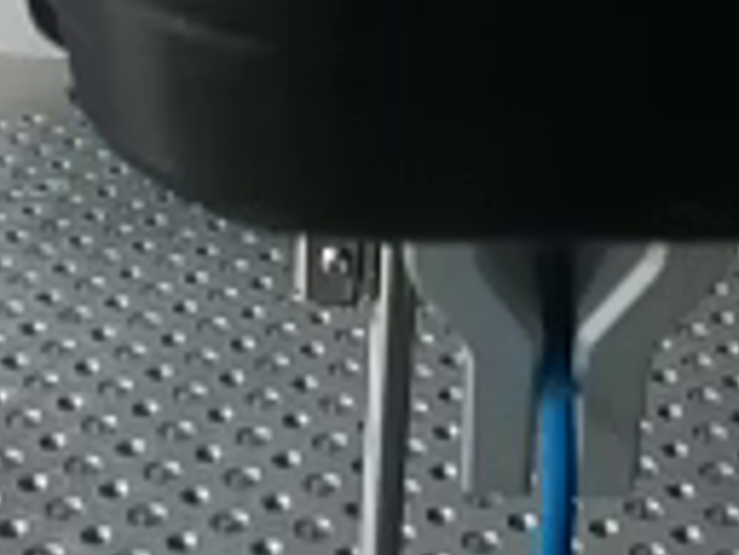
How far from the camera would you say pixel (x=713, y=378) is? I need it in meters. Roughly is fine. Leave out the unit. 0.49
From the camera, how far is pixel (x=684, y=343)? I need it in meters. Roughly is fine. Leave out the unit. 0.51
Judge whether pixel (x=280, y=500) lies more than 0.3 m away from the camera. Yes
